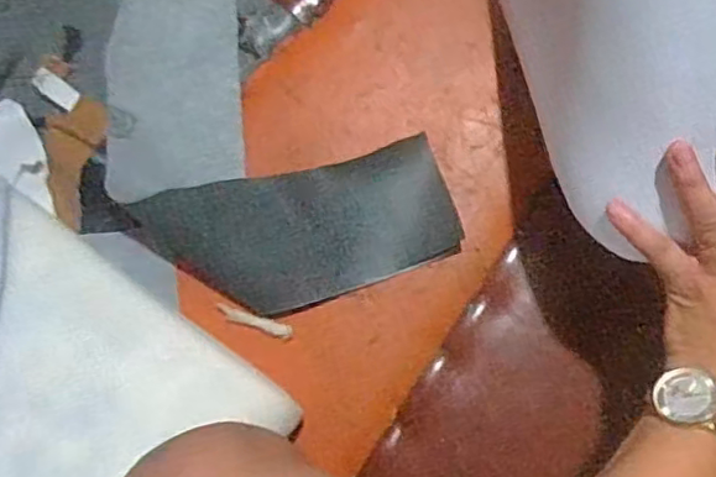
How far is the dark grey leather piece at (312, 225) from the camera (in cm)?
60.7
